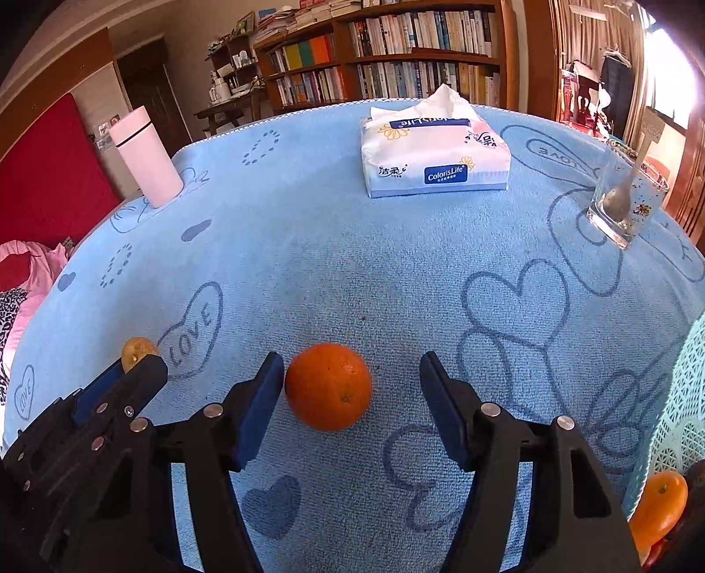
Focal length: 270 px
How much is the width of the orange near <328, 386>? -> ~3.8 cm
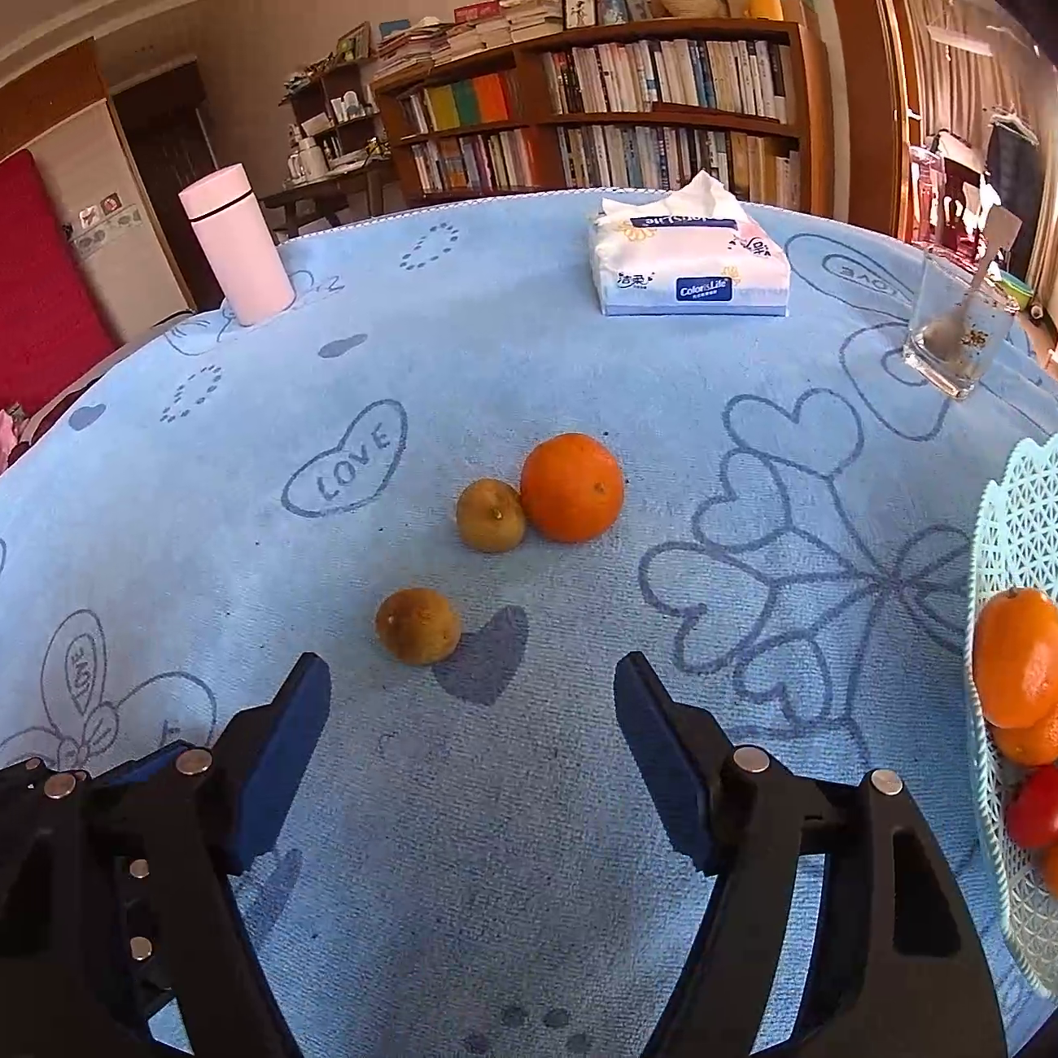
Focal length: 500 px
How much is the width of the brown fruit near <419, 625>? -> ~2.9 cm
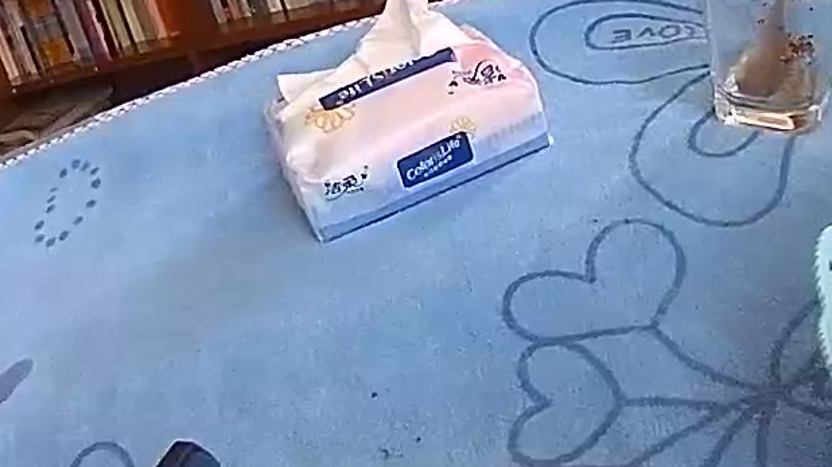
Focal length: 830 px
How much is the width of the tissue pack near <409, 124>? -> ~12.7 cm
